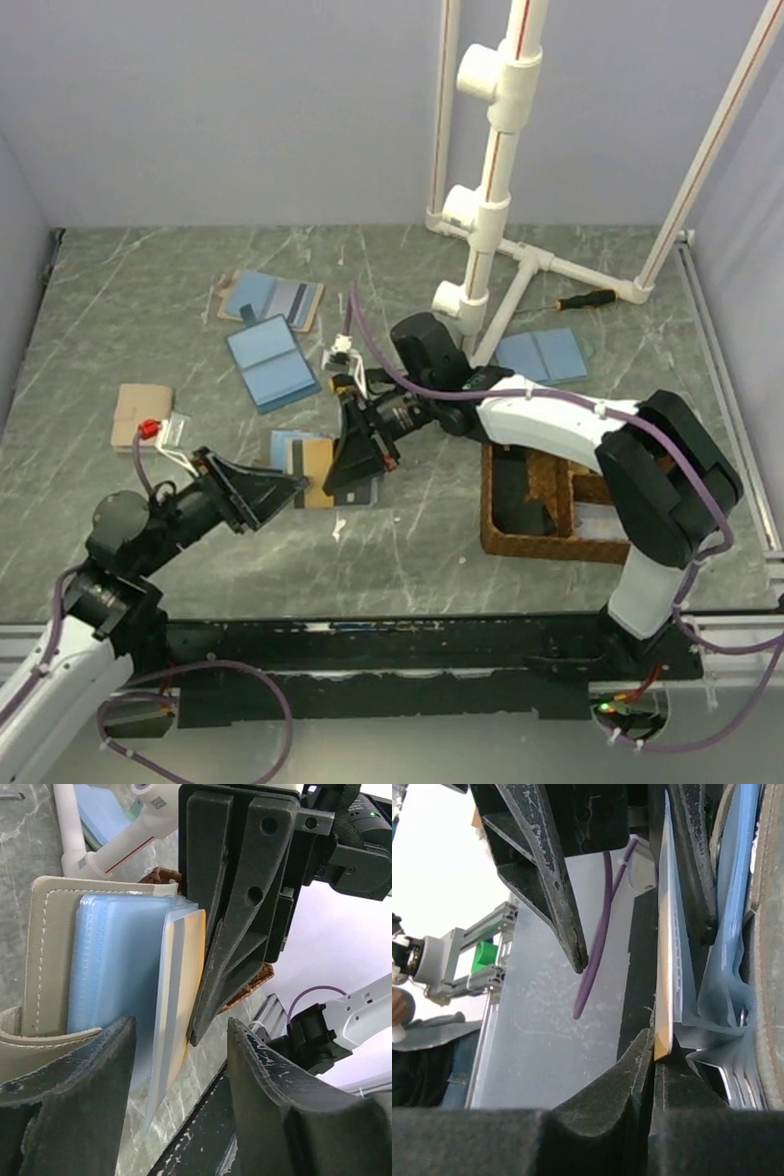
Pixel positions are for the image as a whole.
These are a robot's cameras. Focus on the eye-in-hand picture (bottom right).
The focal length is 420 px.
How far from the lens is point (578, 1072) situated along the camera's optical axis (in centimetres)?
47.7

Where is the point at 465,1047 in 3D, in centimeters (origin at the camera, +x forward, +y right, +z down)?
(106.4, -28.2, 16.2)

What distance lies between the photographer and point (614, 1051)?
0.426 metres

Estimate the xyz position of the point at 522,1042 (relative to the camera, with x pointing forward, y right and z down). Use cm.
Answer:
(63.6, -9.2, 9.2)

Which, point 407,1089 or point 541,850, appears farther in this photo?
point 407,1089

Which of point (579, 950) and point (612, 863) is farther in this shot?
point (612, 863)

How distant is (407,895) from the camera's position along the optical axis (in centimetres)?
227.8

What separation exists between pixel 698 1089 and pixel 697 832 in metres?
0.086

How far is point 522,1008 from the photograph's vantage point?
0.666 m

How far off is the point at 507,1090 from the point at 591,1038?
227 millimetres

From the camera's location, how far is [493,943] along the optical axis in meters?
0.892

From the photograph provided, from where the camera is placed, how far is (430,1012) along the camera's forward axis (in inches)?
46.00

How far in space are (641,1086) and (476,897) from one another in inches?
89.85

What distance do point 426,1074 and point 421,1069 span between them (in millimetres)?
16

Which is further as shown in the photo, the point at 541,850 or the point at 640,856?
the point at 640,856

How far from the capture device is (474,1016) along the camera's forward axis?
43.04 inches

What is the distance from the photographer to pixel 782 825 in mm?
310
